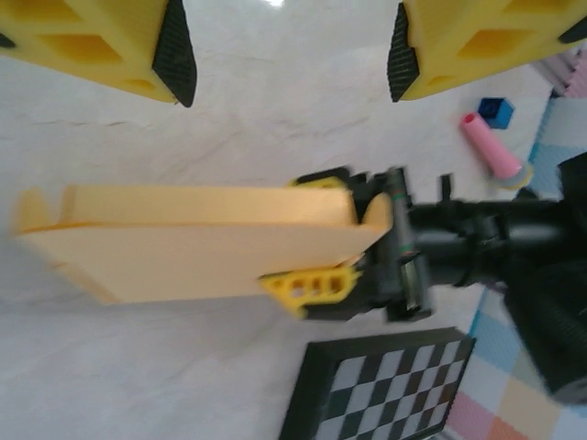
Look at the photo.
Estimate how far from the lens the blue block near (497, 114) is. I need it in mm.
Maybe 480 millimetres.
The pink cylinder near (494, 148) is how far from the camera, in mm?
Somewhere near 503 millimetres.
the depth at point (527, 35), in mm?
The camera is 62 millimetres from point (527, 35).
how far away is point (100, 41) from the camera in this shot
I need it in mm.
Maybe 71 millimetres.
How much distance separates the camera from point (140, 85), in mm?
It's 77 millimetres away.
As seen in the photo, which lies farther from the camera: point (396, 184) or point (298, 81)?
Probably point (298, 81).
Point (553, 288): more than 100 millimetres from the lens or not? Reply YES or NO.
YES
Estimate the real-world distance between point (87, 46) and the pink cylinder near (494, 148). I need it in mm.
Estimated: 542 millimetres.
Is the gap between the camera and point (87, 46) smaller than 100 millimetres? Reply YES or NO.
YES
